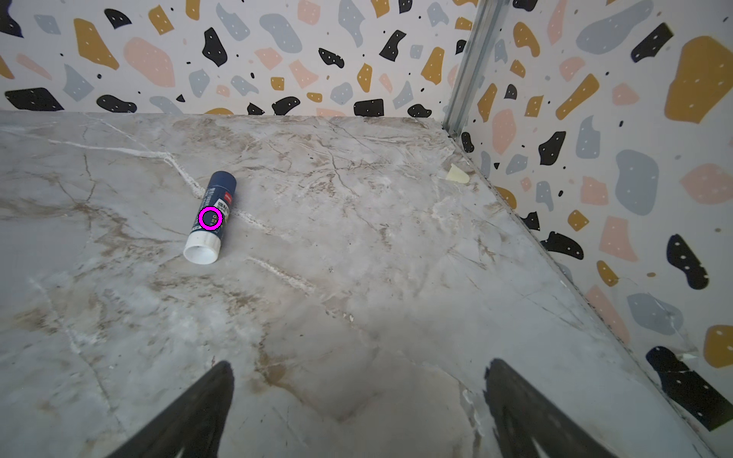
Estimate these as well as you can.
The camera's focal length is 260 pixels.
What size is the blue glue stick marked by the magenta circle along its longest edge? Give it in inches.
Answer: 3.8 in.
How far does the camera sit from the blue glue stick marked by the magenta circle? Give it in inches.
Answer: 9.0 in.
